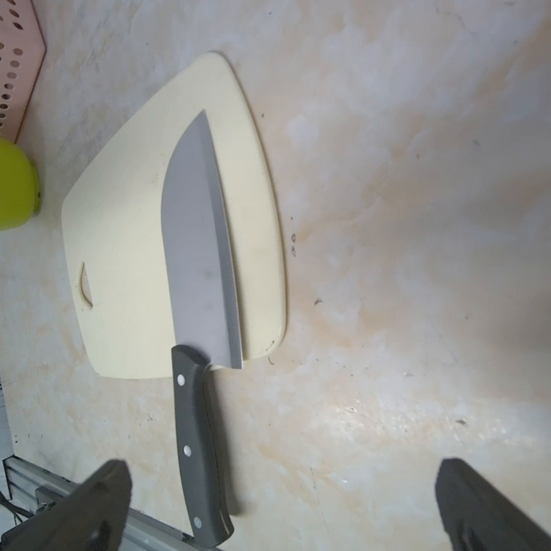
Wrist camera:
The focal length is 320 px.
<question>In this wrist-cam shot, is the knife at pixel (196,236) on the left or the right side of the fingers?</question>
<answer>The answer is left.</answer>
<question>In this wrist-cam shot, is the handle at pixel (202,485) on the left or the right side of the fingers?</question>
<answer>The answer is left.</answer>
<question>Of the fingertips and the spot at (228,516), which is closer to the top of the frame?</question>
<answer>The fingertips are nearer the top of the frame than the spot at (228,516).</answer>
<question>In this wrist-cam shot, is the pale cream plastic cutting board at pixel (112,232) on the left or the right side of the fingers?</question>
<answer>The answer is left.</answer>
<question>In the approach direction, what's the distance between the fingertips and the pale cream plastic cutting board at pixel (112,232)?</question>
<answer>21.8 cm in the pointing direction.</answer>
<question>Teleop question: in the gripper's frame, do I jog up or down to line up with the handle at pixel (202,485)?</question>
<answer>It's down in the gripper's frame.</answer>
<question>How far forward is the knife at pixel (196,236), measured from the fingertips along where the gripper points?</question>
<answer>Estimated 14.5 cm.</answer>
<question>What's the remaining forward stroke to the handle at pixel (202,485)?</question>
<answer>About 7.1 cm, forward only.</answer>
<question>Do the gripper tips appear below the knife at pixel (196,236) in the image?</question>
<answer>Yes.</answer>
